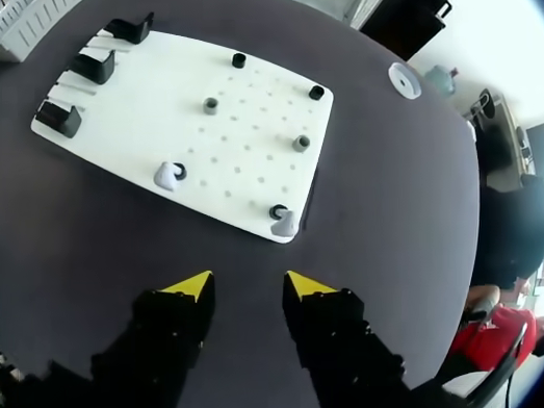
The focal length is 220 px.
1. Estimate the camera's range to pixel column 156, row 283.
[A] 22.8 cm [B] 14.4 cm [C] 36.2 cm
B
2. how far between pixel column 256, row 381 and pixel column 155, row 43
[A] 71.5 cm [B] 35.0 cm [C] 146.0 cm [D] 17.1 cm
B
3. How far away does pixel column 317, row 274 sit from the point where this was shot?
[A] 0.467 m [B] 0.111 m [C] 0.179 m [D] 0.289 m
C
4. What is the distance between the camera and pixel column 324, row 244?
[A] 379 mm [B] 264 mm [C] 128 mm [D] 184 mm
D
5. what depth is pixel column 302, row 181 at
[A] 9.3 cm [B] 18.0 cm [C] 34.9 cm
B
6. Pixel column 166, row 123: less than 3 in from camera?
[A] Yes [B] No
B
